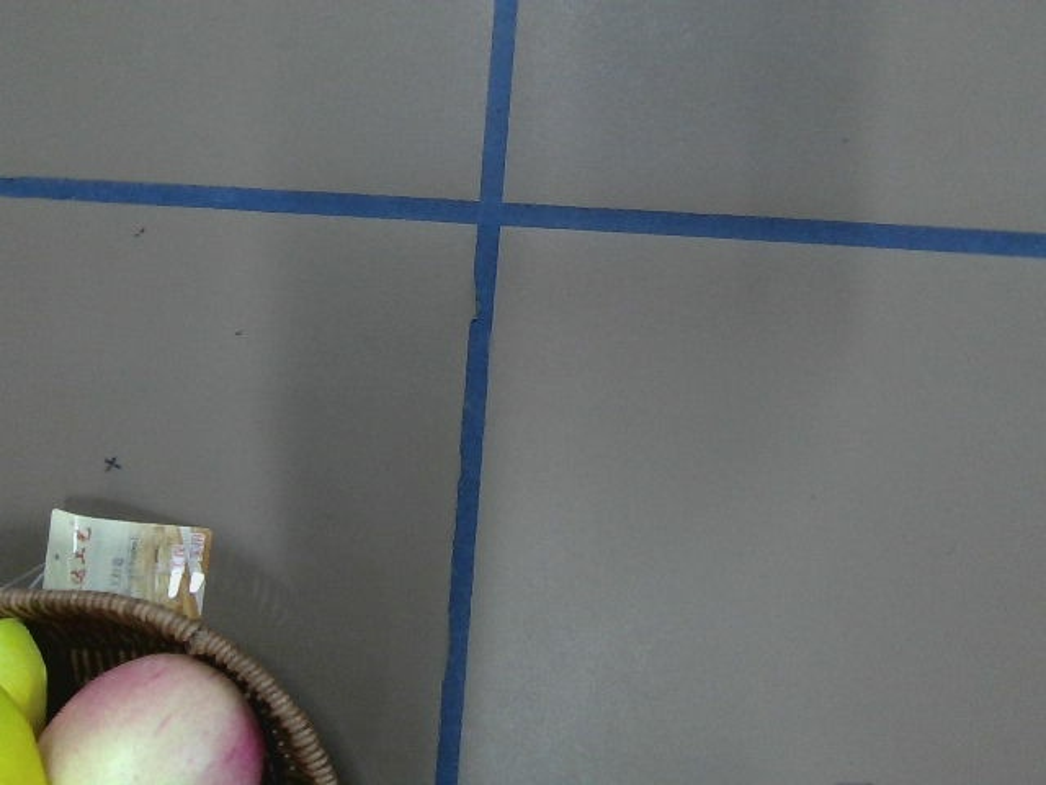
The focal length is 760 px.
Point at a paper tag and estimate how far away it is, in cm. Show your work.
Pixel: (123, 558)
Endpoints: (47, 553), (206, 574)
Size in pixels = √((206 − 47)² + (574 − 553)²) = 160 px
True size ≈ 7.2 cm
Depth = focal length × true size / size in pixels = 760 × 7.2 / 160 = 34.2 cm
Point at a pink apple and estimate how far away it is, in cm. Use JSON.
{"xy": [156, 726], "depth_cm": 27.4}
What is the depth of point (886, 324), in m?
0.32
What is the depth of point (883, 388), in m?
0.32
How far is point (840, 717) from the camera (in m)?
0.32
